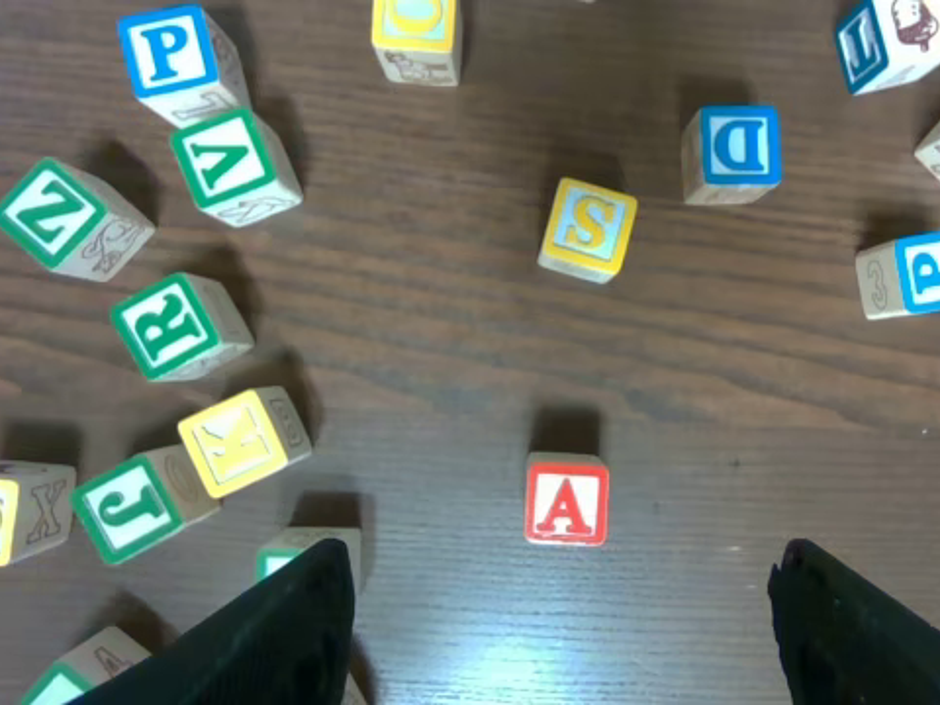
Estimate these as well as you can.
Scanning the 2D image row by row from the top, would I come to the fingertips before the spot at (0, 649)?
yes
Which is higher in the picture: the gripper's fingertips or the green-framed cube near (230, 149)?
the green-framed cube near (230, 149)
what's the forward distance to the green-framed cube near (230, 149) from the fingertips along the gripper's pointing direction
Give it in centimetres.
16 cm
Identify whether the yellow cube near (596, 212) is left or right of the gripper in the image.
right
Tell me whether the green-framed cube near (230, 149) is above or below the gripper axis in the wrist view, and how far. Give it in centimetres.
up by 4 cm
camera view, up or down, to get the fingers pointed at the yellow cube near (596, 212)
up
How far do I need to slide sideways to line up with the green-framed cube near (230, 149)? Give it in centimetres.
left by 12 cm
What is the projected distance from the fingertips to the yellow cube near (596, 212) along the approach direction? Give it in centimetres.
16 cm
